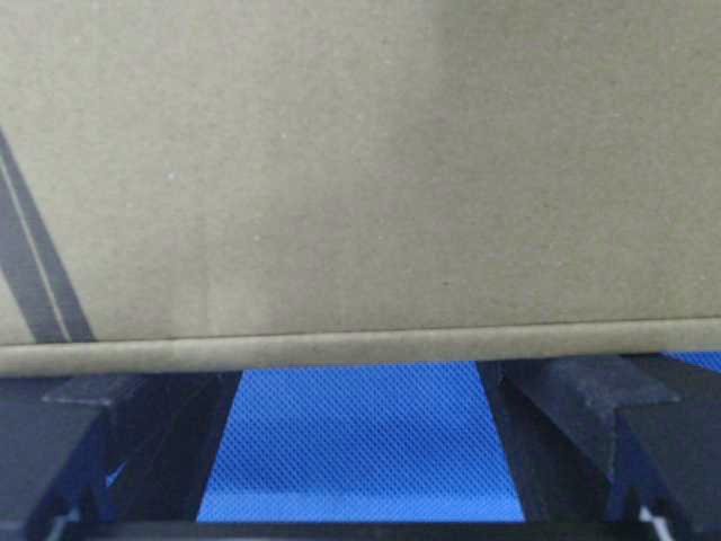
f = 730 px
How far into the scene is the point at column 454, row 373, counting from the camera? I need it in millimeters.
196 millimetres.
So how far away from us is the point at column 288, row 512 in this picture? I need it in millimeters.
198 millimetres.
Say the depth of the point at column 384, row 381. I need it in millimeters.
194 millimetres.
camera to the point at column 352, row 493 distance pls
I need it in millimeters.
199 millimetres.
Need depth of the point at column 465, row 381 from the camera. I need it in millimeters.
196 millimetres.
